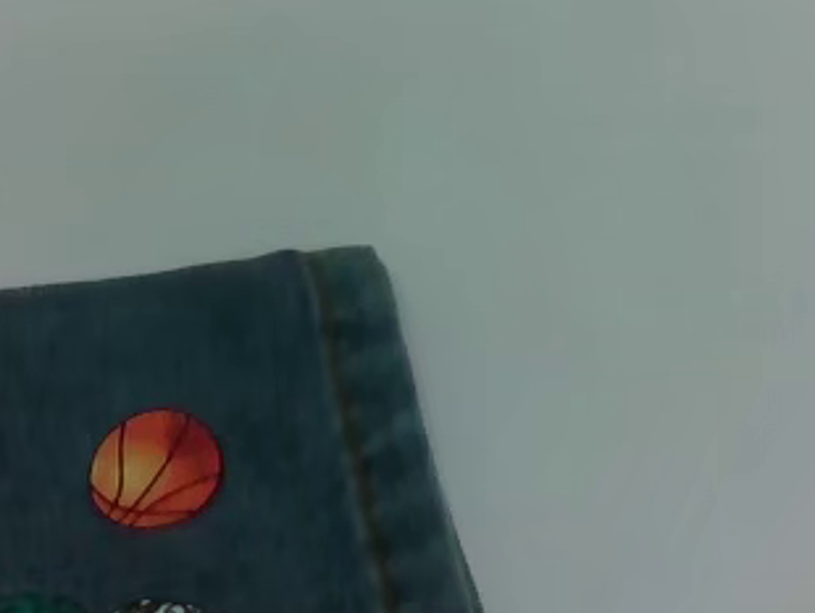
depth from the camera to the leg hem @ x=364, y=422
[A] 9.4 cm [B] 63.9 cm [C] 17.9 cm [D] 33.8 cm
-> [D]
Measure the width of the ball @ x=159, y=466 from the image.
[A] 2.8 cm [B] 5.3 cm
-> [A]
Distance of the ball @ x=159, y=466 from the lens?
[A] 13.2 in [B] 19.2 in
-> [A]
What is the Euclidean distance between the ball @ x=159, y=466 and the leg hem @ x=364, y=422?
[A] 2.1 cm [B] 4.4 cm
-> [B]
